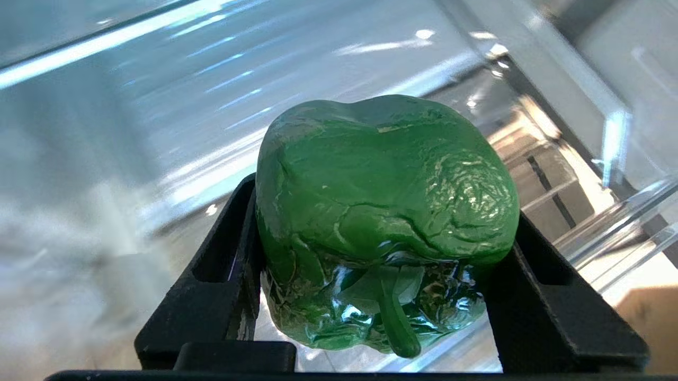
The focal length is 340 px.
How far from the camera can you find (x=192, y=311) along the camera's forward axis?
0.216 feet

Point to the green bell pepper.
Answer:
(386, 211)

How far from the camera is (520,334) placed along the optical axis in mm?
77

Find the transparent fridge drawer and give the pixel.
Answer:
(609, 221)
